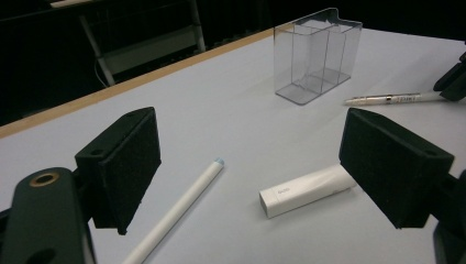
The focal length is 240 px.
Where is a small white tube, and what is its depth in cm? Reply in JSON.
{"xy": [298, 191], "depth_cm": 21.3}
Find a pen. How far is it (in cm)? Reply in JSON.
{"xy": [387, 99], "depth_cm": 32.4}
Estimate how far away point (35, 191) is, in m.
0.060
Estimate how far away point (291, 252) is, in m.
0.190
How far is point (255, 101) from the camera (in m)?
0.379
